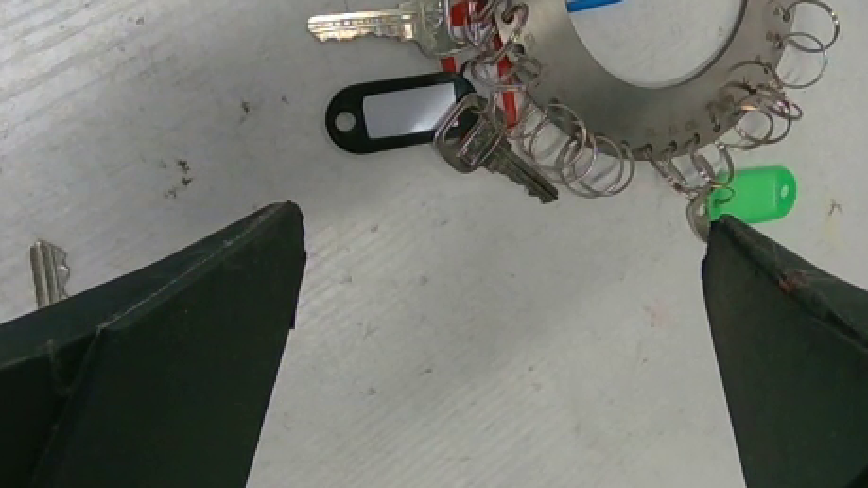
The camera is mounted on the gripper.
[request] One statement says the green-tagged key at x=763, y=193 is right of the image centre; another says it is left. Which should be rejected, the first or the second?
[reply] The second.
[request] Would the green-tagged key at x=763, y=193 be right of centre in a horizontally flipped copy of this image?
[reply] No.
